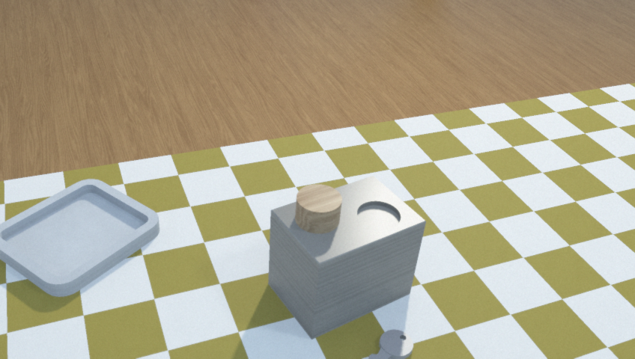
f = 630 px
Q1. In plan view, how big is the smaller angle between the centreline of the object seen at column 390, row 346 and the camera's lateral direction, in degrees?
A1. 52

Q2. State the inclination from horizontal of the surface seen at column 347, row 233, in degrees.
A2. 0

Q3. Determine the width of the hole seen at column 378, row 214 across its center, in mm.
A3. 27

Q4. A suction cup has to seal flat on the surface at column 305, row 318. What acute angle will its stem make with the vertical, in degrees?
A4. 90

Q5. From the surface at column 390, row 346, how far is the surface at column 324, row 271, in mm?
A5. 69

